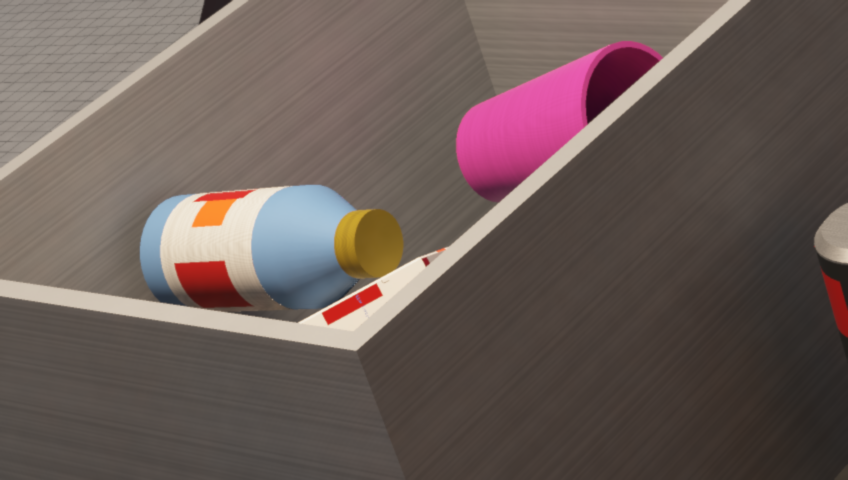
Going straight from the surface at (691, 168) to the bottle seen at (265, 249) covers 0.204 meters.
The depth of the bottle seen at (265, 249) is 1.113 meters.
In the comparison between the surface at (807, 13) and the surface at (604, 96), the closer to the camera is the surface at (807, 13).
